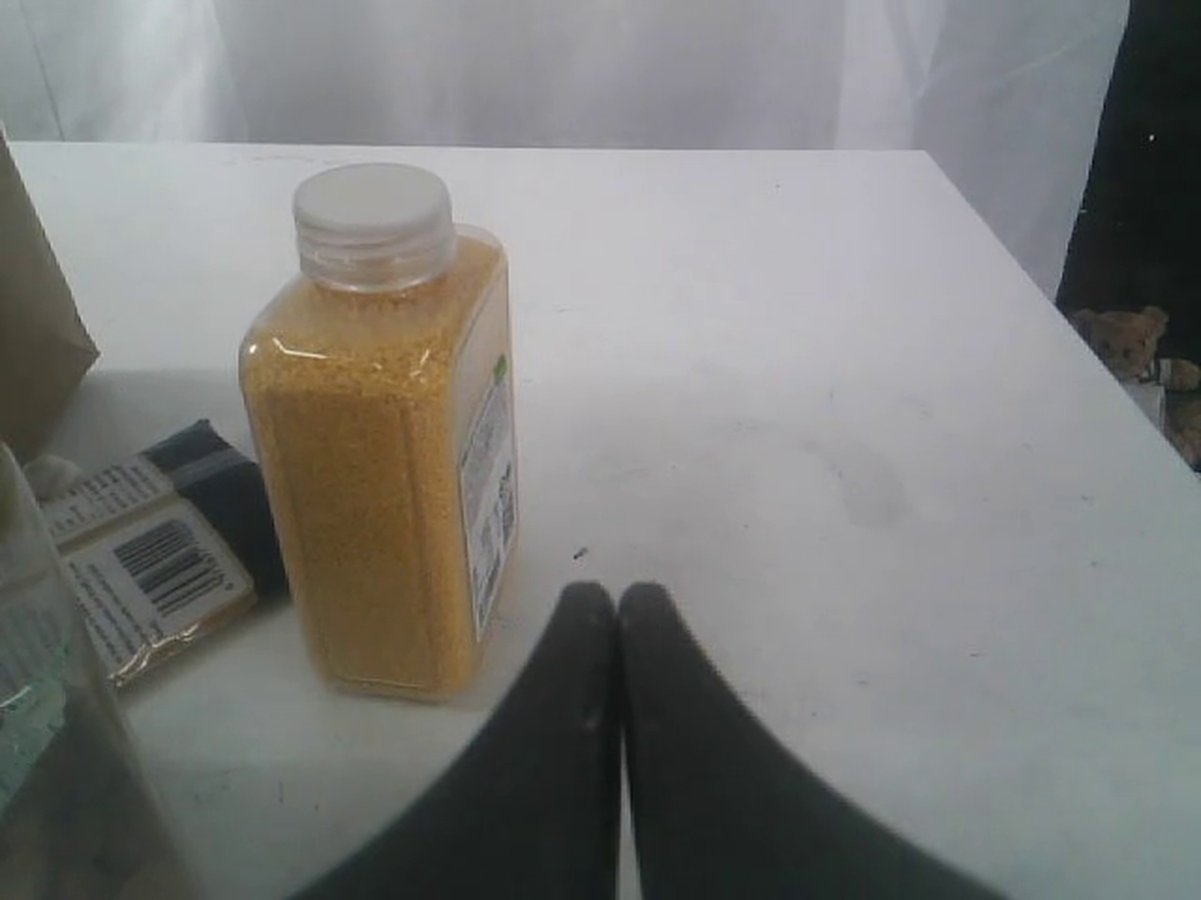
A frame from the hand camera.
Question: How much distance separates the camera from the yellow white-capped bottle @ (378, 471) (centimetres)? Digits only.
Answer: 24.5

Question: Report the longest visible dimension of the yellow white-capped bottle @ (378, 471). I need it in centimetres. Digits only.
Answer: 16.5

